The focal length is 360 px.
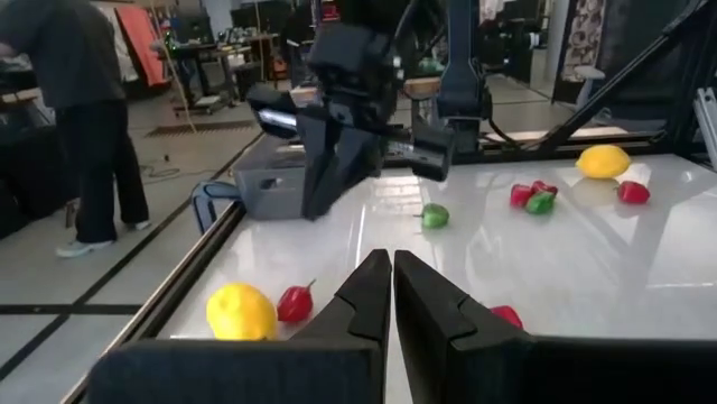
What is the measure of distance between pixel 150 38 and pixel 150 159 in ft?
6.70

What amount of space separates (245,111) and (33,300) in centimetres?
371.2

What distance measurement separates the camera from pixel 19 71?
2758 mm

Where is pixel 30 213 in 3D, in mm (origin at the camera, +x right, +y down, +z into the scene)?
(-2407, 65, 2618)

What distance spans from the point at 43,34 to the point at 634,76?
7.449ft

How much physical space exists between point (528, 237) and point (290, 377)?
0.45 m

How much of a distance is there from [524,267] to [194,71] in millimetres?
5382

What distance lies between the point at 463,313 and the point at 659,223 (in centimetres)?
50.1

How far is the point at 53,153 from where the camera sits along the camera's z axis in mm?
2718

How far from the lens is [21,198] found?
2.57 meters

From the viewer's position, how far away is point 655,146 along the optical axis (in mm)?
615

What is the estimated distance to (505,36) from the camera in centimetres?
161.5

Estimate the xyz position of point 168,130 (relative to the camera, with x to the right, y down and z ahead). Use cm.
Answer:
(-247.1, -95.3, 463.9)

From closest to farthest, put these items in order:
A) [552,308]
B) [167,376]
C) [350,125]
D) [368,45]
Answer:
[167,376]
[368,45]
[350,125]
[552,308]

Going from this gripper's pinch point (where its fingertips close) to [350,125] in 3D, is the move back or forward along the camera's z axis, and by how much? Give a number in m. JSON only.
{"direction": "forward", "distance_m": 0.174}

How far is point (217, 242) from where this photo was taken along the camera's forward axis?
0.47 meters

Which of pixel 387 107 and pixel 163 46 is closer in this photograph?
pixel 387 107

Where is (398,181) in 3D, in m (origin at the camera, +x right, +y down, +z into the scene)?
(0.063, -0.040, 0.613)

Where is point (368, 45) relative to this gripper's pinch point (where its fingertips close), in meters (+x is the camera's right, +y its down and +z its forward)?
(-0.005, -0.126, 0.134)

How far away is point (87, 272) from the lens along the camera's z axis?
6.521 feet

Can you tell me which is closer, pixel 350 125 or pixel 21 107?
pixel 350 125

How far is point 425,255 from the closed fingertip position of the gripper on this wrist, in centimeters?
31.9

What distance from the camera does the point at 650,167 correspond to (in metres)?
0.57

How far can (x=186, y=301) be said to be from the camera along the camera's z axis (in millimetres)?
381

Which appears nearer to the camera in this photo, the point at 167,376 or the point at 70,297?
the point at 167,376

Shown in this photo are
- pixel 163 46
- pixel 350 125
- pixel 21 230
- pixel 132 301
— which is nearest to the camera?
pixel 350 125

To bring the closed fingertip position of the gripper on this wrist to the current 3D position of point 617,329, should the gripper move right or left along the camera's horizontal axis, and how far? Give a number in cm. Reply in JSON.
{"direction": "right", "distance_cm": 20.5}
